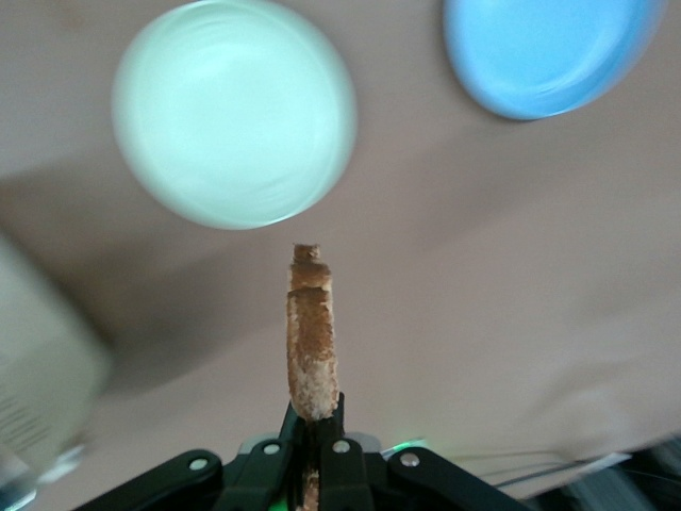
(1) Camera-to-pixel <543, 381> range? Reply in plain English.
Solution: It's 60.7 cm away.
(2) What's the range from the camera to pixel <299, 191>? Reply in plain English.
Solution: I'd estimate 42.3 cm.
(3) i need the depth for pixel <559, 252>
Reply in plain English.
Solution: Pixel <559, 252> sits about 51.5 cm away.
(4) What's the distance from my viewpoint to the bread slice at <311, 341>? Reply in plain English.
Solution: That's 14.8 cm.
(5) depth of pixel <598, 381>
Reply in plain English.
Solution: Pixel <598, 381> sits about 62.3 cm away.
